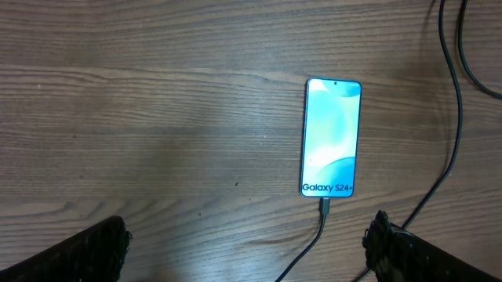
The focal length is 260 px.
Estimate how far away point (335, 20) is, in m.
0.336
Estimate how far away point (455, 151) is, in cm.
36.5
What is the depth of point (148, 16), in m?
0.304
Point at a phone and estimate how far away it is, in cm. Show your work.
Position in the image: (333, 94)
Edges: (326, 197), (334, 79)
Size in pixels = √((334 - 326)² + (197 - 79)²) = 118 px
Real size ≈ 15.7 cm
Depth = focal length · real size / size in pixels = 260 · 15.7 / 118 = 34.6 cm
